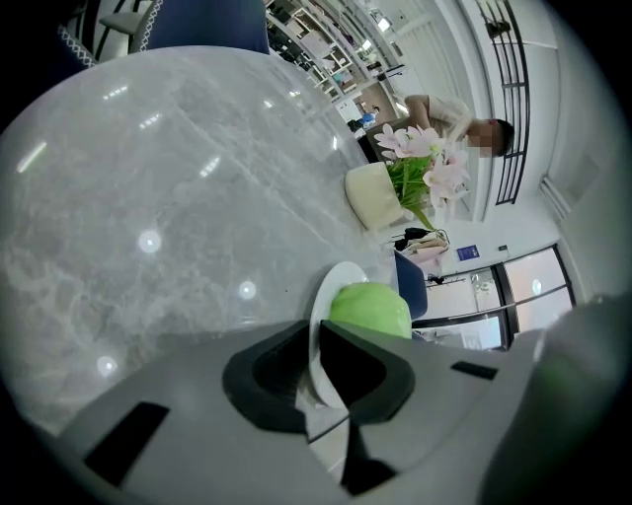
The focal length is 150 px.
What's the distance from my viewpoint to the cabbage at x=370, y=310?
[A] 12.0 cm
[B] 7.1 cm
A
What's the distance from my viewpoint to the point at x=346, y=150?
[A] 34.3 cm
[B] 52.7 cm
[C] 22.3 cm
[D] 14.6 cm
A
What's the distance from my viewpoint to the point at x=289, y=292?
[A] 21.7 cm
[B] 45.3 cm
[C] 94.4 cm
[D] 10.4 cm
D
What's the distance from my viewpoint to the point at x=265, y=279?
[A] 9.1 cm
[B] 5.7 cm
A
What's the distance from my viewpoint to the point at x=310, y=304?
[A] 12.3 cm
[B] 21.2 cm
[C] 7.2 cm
A
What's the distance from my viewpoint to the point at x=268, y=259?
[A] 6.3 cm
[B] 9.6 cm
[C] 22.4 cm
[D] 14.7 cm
B
